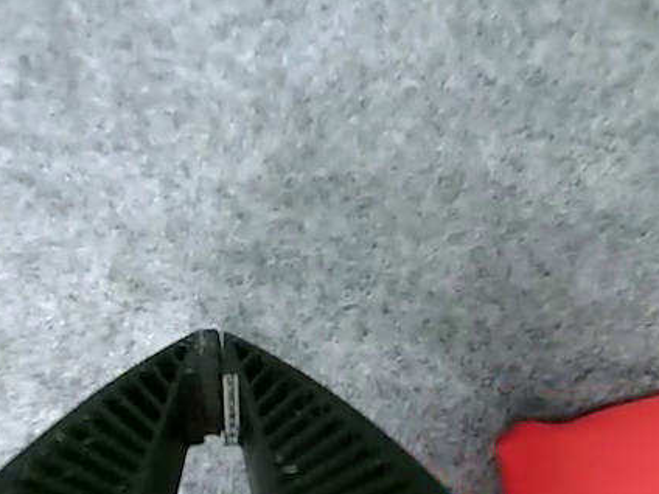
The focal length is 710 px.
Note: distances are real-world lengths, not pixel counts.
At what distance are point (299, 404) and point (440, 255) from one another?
0.04 metres

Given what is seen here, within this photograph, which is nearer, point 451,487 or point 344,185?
point 344,185

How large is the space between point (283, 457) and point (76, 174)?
0.06 m

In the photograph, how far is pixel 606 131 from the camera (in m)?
0.12

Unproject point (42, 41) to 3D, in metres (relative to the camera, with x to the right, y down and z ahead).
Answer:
(-0.043, -0.031, 0.102)

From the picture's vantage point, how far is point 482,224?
12.2cm

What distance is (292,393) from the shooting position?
101mm

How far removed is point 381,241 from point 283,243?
0.054ft

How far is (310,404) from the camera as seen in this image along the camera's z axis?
98mm

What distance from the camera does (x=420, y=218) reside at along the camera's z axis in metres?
0.12

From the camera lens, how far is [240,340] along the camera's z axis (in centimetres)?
11.6

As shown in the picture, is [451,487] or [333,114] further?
[451,487]

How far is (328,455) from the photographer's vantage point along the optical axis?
90mm

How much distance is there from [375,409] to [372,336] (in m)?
0.01

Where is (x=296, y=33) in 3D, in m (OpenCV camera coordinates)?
(-0.005, -0.032, 0.107)

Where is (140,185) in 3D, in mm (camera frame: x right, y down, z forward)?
(-30, -10, 111)

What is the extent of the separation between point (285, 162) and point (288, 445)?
0.04m

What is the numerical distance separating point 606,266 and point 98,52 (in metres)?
0.09

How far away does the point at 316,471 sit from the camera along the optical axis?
86 mm

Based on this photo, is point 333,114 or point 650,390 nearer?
point 333,114

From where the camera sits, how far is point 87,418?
92mm
